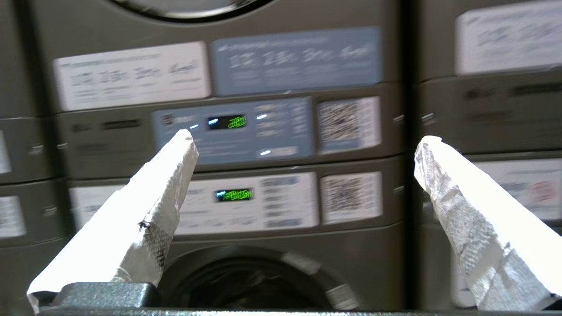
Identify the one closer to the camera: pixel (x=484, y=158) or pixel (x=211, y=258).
pixel (x=484, y=158)
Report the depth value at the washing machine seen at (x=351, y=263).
21 inches
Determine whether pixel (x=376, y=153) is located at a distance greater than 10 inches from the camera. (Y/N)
Y
